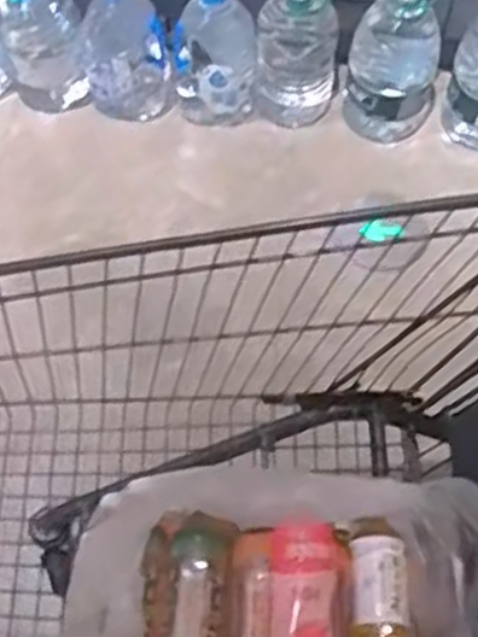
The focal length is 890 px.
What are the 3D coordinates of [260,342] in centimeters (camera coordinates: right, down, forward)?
(2.3, 2.5, 95.2)

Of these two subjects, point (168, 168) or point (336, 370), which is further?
point (168, 168)

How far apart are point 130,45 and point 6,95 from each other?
0.896 ft

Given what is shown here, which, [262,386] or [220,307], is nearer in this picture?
[220,307]

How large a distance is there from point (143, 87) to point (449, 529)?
111.7cm

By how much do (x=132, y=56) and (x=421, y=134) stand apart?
584 millimetres

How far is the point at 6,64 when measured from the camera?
1.698 meters

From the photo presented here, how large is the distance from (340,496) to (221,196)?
35.70 inches

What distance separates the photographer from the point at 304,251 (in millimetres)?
819

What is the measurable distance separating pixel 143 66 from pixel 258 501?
1.035m

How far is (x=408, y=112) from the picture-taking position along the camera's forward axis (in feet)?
5.332

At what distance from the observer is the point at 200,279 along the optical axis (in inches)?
33.25

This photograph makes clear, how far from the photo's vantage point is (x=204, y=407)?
1.072 metres

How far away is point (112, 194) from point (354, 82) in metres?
0.511

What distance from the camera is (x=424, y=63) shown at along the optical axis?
1639mm

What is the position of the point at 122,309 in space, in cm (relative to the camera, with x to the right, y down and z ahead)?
(-11.5, -0.9, 88.0)

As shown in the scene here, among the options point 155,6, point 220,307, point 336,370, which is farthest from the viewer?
point 155,6

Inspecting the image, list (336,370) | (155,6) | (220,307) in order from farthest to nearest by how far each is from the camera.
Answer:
(155,6), (336,370), (220,307)

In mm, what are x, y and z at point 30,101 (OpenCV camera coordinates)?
(-413, -430, 1754)

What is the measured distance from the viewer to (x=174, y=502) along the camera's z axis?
36.60 inches

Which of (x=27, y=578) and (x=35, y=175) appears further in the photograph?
(x=35, y=175)

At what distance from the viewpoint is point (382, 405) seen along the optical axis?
110.5 cm

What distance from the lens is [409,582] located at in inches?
36.52
